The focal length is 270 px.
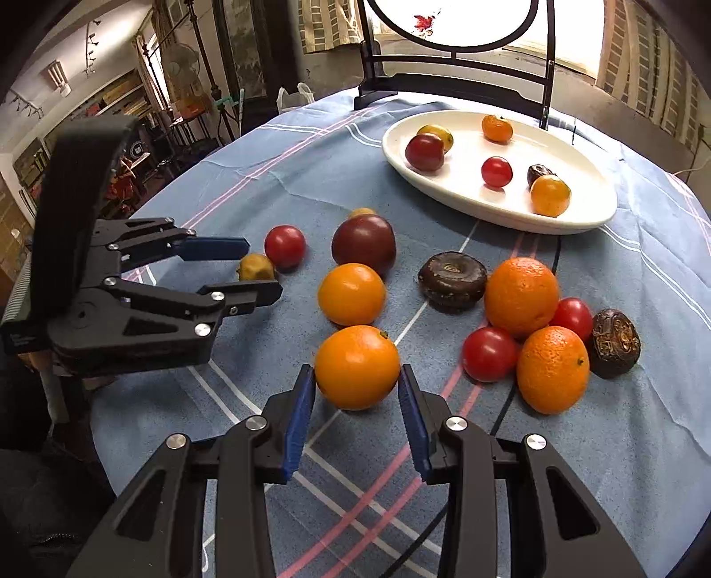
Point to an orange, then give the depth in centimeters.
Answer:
(357, 367), 10.5 centimeters

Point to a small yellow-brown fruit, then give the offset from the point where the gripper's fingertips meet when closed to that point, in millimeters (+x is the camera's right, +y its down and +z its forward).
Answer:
(255, 266), offset (-69, -61, 44)

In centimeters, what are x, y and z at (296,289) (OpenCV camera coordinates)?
(-4.2, -0.9, 18.4)

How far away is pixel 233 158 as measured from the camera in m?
0.349

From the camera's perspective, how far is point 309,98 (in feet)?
3.217

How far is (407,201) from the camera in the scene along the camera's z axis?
22.7cm

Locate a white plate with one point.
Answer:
[591,213]

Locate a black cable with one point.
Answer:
(555, 262)

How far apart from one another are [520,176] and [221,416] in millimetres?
333

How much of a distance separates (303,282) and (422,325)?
8.6 cm

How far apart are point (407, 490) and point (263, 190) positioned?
0.274 meters

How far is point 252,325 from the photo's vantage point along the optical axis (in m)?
0.171

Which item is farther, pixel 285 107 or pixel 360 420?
pixel 285 107

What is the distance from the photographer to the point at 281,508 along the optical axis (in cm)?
10.1

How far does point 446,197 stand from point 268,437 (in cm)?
18.2

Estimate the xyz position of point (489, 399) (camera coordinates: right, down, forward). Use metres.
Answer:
(0.069, 0.051, 0.126)

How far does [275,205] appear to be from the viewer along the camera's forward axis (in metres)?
0.249

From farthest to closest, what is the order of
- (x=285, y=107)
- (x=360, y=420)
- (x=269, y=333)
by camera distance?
(x=285, y=107) > (x=269, y=333) > (x=360, y=420)

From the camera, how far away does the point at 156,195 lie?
0.335m

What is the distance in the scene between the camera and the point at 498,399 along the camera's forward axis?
0.124m

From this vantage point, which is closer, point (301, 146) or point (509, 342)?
point (509, 342)
